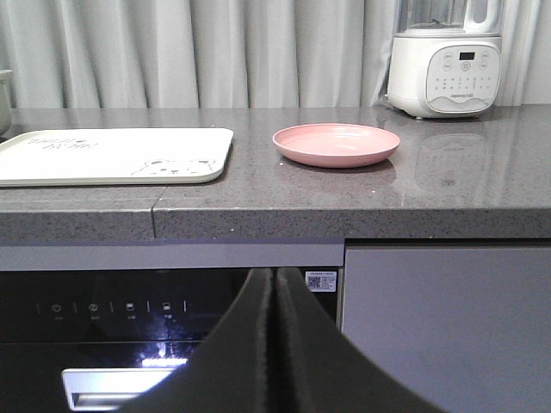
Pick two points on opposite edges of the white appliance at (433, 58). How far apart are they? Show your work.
Physical size ≈ 21.4 cm
Endpoints: (392, 57), (500, 60)
Apparent size = sqrt((500 - 392)^2 + (60 - 57)^2) = 108 px
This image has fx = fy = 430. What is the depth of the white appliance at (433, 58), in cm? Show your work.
Distance = focal length * physical size / apparent size = 430 * 21.4 / 108 = 85.2 cm
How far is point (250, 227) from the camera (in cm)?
49.6
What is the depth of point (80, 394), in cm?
60.8
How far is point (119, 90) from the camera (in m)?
1.08
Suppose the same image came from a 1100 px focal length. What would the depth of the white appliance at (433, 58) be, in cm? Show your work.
Distance = focal length * physical size / apparent size = 1100 * 21.4 / 108 = 218.0 cm
